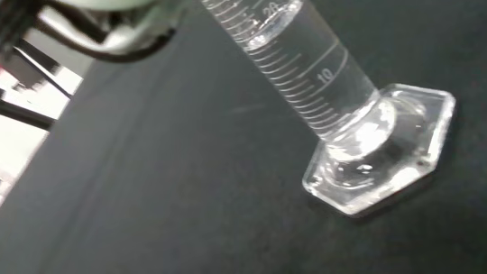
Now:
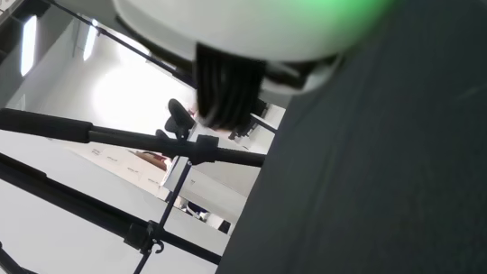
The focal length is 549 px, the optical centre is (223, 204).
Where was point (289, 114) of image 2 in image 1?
[85, 84]
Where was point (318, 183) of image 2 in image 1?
[105, 158]
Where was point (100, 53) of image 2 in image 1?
out of view
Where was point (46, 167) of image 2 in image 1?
out of view
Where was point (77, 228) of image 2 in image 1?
out of view
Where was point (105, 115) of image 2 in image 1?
out of view
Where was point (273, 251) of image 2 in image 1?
[51, 217]
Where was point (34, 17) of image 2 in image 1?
out of view
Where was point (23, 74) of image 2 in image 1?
out of view
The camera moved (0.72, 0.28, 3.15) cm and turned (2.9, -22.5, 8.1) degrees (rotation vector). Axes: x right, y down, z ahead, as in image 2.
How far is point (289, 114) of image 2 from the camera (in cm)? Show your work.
Match in image 1: (85, 84)
Lens distortion: small
With the camera's turn undone = (85, 84) rotated by (-2.9, 22.5, -8.1) degrees = (290, 120)
Disparity in y = 120 - 114 = 6 px, too small to triangulate
Depth ~ 70.2 cm
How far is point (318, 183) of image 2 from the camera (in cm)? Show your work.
Match in image 1: (105, 158)
Lens distortion: small
With the camera's turn undone = (105, 158) rotated by (-2.9, 22.5, -8.1) degrees = (319, 188)
Disparity in y = 188 - 183 = 5 px, too small to triangulate
Depth ~ 42.6 cm
